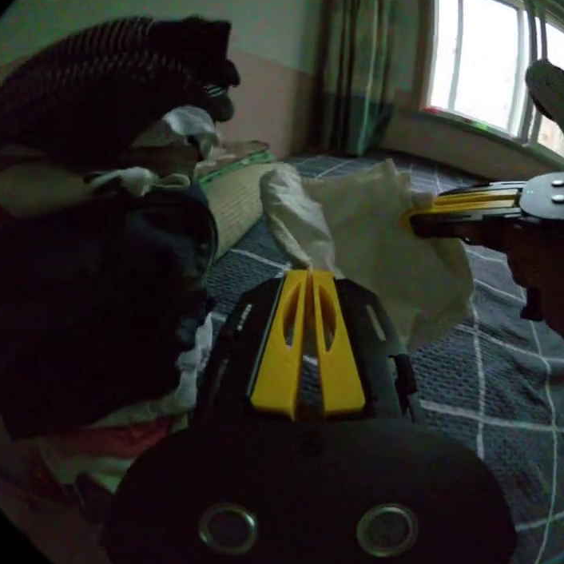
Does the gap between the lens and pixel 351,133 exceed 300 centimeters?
no
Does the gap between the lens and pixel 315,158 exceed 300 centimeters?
no
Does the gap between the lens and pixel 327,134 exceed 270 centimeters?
no
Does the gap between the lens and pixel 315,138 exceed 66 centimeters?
yes
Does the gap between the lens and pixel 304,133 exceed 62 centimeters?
yes
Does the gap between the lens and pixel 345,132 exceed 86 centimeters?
yes
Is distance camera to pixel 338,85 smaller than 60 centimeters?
no
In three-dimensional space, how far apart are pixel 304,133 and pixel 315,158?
28 centimeters
